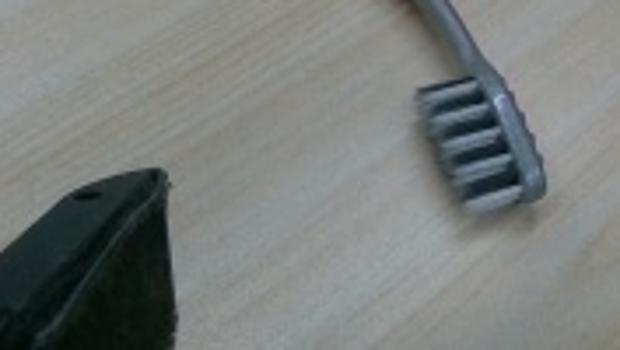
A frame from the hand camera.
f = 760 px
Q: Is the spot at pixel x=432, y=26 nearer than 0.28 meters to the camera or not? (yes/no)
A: yes
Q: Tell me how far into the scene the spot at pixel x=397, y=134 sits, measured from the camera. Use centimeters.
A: 15.5 centimeters, roughly.
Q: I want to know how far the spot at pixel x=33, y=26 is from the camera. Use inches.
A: The spot at pixel x=33, y=26 sits about 6.8 inches away.
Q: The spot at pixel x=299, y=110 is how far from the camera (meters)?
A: It's 0.159 meters away.
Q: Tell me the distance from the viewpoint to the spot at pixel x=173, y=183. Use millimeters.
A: It's 151 millimeters away.
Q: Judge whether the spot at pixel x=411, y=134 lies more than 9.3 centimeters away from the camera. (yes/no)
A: yes
